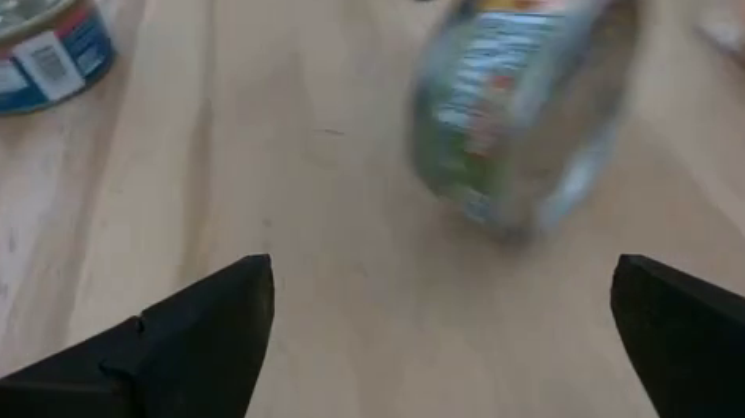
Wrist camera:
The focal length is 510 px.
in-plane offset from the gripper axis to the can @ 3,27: left: 7.7 in; up: 1.6 in
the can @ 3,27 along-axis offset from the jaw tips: 6.1 in
